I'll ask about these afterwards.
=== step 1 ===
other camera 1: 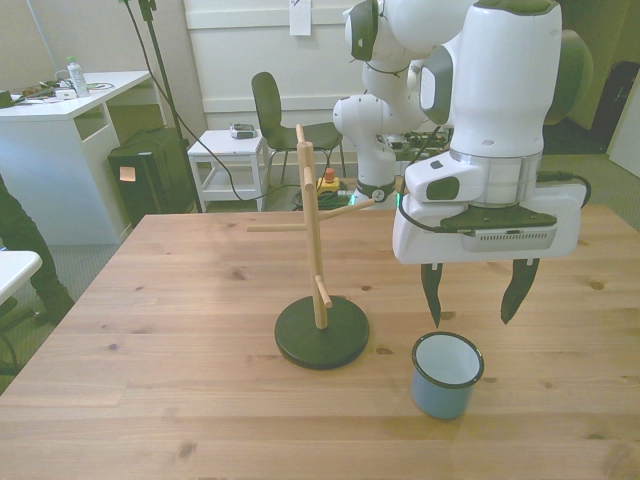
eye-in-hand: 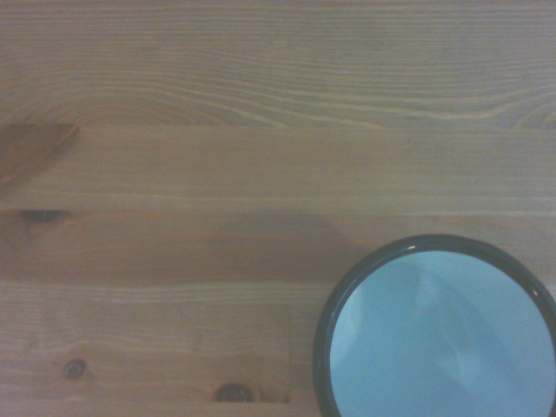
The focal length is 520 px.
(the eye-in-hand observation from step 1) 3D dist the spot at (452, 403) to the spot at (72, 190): 21.4cm
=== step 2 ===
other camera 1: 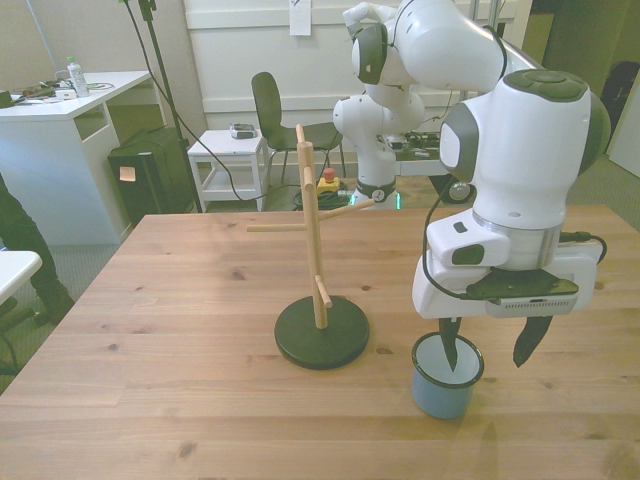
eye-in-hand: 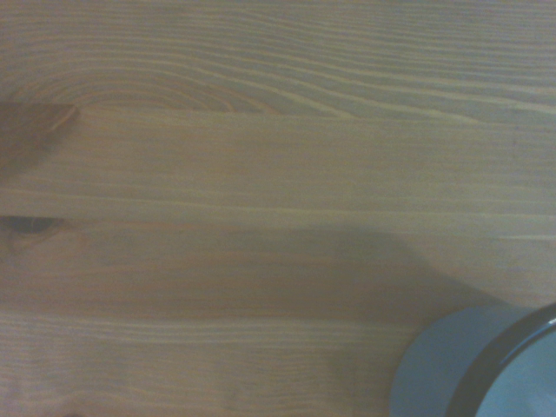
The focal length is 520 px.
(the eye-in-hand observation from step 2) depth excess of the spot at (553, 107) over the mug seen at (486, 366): 9.0cm
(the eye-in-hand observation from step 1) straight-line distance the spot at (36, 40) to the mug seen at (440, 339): 26.2cm
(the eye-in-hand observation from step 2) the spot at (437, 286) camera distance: 20.4cm
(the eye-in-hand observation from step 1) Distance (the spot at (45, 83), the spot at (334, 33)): 15.8cm
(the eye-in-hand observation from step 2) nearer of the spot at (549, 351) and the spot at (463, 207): the spot at (549, 351)
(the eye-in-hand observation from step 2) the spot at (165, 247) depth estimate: 20.6cm
